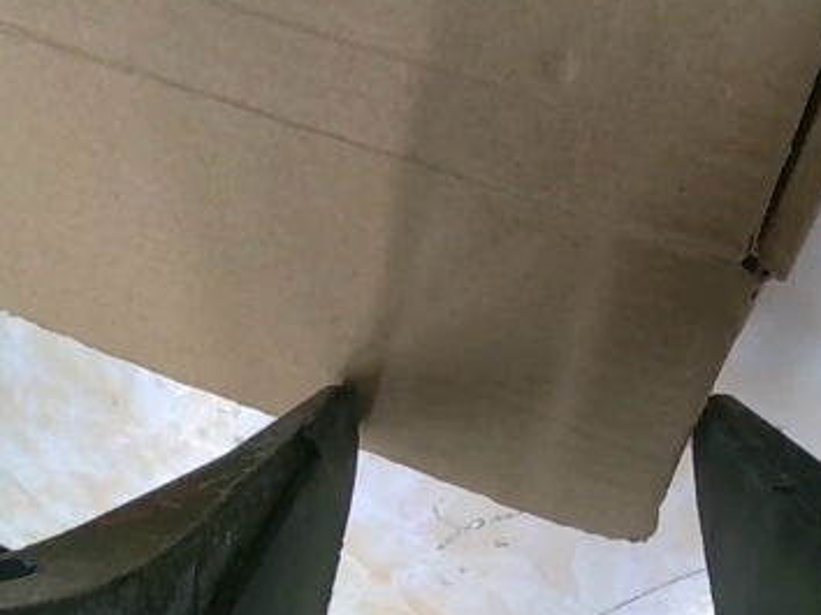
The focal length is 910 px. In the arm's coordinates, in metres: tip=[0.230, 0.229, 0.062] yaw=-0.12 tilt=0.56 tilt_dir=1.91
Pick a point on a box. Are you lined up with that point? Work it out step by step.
Box: pixel (379, 10)
Spot straight below the gripper: (515, 418)
Error right in the picture ~ -0.014 m
Error up in the picture ~ 0.065 m
Picture right, in the arm's axes = (cos(yaw), sin(yaw)) = (cos(-0.12), sin(-0.12)) = (0.993, -0.120)
Picture up, in the arm's axes = (-sin(yaw), cos(yaw)) = (0.120, 0.993)
Move = error right * picture right + error up * picture up = -0.014 * (0.993, -0.120) + 0.065 * (0.120, 0.993) = (-0.006, 0.066) m
Target = tip + move = (0.230, 0.229) + (-0.006, 0.066) = (0.224, 0.295) m
Distance to move = sqrt((-0.006)**2 + 0.066**2) = 0.066 m
Lined up (within 0.02 m)? 0.066 >= 0.02, so no
